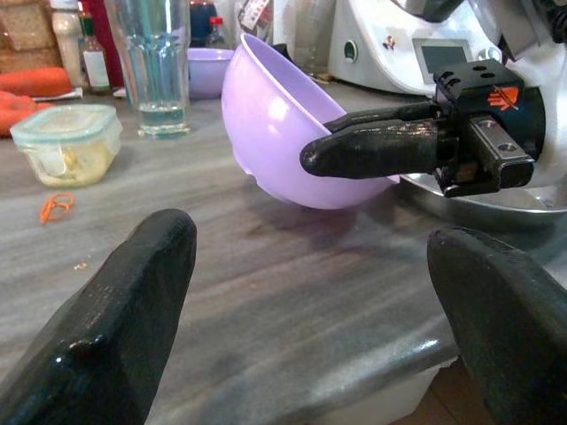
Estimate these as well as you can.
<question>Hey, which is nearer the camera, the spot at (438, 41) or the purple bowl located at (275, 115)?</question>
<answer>The purple bowl located at (275, 115)</answer>
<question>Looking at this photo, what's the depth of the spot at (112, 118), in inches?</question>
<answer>12.2 in</answer>
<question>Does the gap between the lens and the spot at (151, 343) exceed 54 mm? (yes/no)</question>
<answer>Yes</answer>
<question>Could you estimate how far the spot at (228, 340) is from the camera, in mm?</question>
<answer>160 mm</answer>
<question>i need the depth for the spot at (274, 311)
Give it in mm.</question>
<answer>176 mm</answer>
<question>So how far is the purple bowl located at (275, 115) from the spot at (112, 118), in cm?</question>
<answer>19.6 cm</answer>
